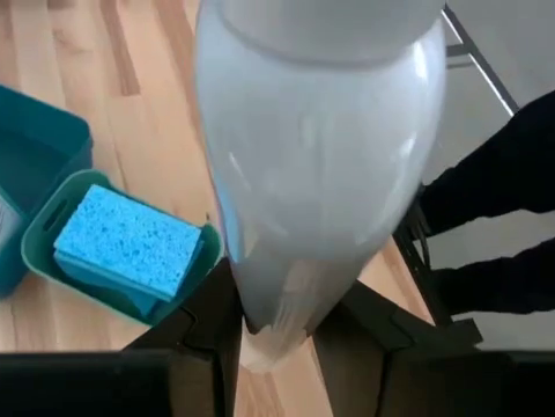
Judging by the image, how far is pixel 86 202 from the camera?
300mm

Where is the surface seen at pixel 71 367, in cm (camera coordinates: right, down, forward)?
(-1.9, 1.5, 3.2)

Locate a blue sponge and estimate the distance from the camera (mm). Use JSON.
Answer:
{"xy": [127, 239], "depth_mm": 298}

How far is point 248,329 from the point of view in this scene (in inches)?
3.60

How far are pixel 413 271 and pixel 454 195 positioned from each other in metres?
0.593

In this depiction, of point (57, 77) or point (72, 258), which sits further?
point (57, 77)

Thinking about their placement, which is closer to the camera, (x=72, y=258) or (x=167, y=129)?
(x=72, y=258)

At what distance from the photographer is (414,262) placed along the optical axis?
436 mm

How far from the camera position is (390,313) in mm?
73

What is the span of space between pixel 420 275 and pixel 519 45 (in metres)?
2.170

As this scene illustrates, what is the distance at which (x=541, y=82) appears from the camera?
197.5 cm

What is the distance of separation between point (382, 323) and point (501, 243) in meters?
1.631

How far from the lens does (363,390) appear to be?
2.72 inches

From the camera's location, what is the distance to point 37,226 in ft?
0.968

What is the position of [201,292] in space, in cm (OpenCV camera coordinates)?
(-1.6, 1.8, 7.9)

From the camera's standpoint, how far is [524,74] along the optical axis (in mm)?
1971

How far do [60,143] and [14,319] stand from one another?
17.8 cm

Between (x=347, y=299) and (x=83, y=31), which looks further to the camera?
(x=83, y=31)
